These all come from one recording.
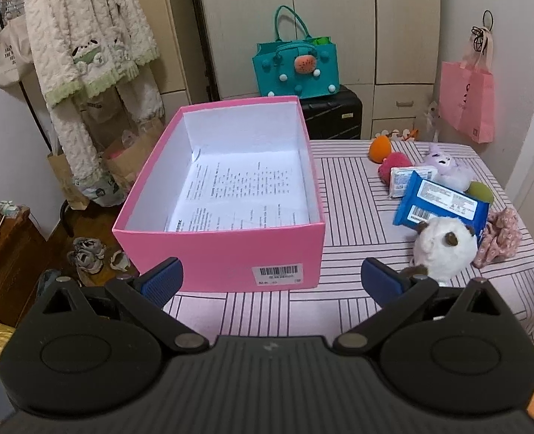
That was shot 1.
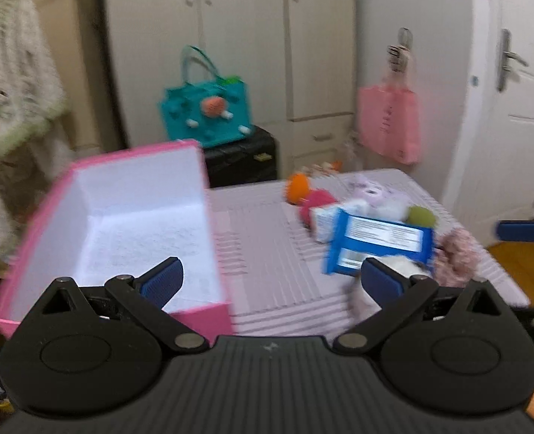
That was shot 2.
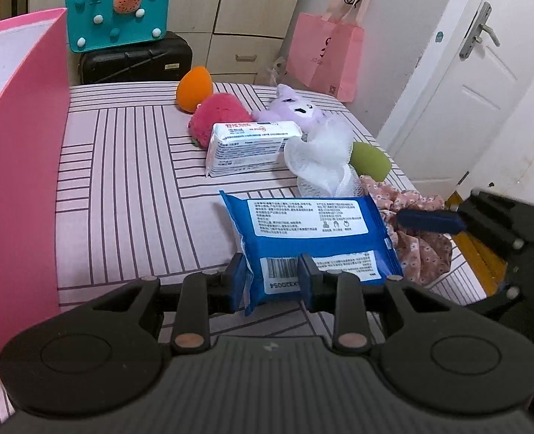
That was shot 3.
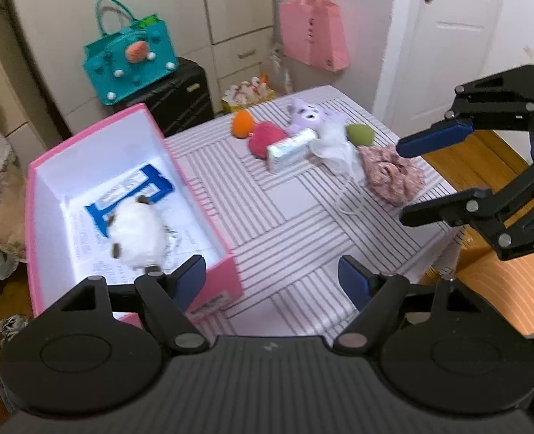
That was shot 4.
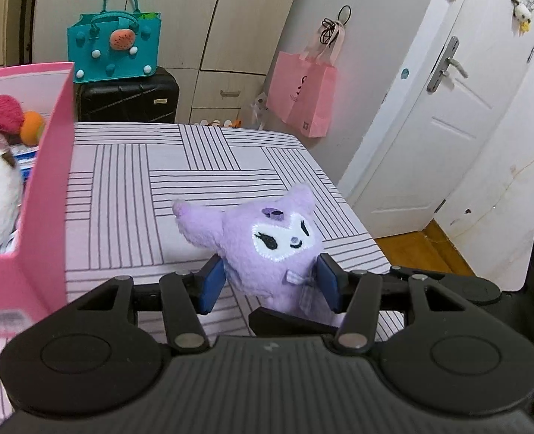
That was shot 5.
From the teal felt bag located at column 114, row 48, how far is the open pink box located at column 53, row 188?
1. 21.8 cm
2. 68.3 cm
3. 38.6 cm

2

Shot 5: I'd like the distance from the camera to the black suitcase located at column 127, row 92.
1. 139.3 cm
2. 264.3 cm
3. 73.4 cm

3

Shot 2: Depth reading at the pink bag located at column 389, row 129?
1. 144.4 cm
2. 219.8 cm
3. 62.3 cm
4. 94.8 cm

4

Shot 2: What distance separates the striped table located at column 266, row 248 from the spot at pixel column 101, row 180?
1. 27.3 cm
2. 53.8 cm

1

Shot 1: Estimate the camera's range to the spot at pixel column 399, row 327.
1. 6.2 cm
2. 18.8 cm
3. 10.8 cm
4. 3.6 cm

1

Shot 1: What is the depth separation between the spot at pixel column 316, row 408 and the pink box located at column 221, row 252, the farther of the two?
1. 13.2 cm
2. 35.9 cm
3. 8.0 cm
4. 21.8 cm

4

